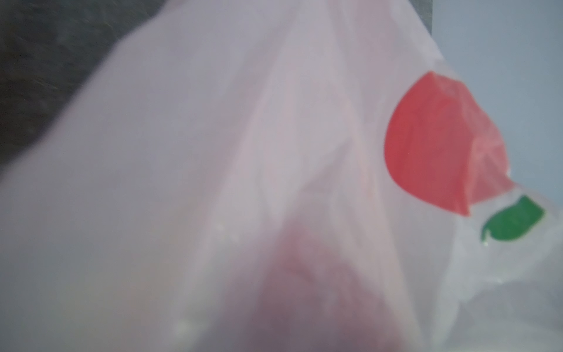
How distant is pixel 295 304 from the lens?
0.170 m

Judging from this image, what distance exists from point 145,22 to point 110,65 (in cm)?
4.2

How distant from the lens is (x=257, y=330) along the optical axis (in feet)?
0.519

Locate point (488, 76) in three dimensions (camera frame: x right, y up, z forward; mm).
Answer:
(429, 191, 416)

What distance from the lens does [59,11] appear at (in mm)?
130

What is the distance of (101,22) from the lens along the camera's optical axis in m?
0.142

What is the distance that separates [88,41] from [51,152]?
3.02 inches

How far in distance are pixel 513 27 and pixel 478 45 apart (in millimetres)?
50

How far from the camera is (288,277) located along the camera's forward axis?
0.178 m

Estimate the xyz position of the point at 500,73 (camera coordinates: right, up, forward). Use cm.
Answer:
(44.1, 19.1, 40.4)

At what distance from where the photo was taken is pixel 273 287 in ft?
0.558

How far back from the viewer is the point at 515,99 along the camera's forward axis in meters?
0.391

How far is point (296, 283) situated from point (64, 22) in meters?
0.249

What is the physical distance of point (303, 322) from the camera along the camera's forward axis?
6.9 cm

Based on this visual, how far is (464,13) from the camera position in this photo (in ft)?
1.417

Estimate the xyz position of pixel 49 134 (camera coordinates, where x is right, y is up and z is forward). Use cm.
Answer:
(-15.7, 2.4, 13.2)
